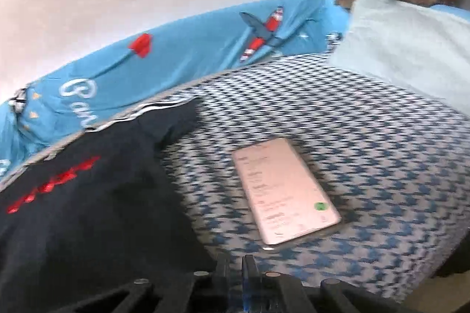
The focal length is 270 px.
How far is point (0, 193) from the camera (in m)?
0.442
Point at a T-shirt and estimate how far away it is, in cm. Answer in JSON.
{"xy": [84, 228], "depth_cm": 31.2}
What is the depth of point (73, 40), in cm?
52.6
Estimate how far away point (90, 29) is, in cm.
52.9
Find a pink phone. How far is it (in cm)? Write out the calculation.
Position in the image: (284, 192)
Endpoints: (248, 203), (316, 180)
Span in pixels = √((316 - 248)² + (203 - 180)²) = 72 px
Actual span ≈ 7.6 cm
Depth = focal length × actual span / span in pixels = 270 × 7.6 / 72 = 28.5 cm
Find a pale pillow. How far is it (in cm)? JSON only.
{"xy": [425, 52], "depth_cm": 33.9}
